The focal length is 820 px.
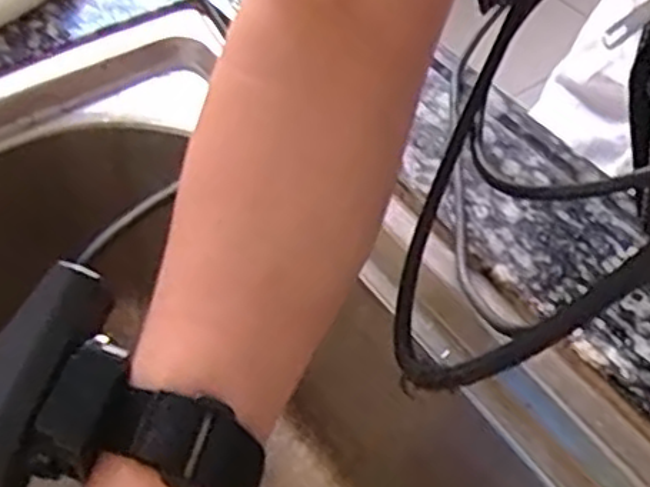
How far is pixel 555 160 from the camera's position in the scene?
40.5 centimetres

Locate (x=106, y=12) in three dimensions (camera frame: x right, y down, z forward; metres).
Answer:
(-0.128, -0.136, 0.466)

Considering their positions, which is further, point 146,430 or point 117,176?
point 117,176

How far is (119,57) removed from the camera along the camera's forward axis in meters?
0.450

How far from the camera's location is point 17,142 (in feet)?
1.385

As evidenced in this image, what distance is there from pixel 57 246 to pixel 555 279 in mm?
273

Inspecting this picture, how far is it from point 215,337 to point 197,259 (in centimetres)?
2.7

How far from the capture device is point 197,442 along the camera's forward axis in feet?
0.789

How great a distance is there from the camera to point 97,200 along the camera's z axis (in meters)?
0.459

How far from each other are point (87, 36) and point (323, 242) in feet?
0.831

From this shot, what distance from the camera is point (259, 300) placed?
0.257 m

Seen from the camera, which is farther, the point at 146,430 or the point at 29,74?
the point at 29,74

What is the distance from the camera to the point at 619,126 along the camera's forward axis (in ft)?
1.487

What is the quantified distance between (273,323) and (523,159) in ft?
0.649

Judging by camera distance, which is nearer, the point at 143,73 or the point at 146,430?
the point at 146,430

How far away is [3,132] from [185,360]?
23.2 cm

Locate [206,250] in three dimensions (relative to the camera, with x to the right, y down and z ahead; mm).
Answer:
(-38, 2, 260)

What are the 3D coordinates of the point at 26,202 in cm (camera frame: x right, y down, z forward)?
(-16.4, -2.3, 43.9)

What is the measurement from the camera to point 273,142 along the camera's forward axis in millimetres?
267

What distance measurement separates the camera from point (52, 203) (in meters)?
0.447

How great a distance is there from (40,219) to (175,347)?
0.232 metres
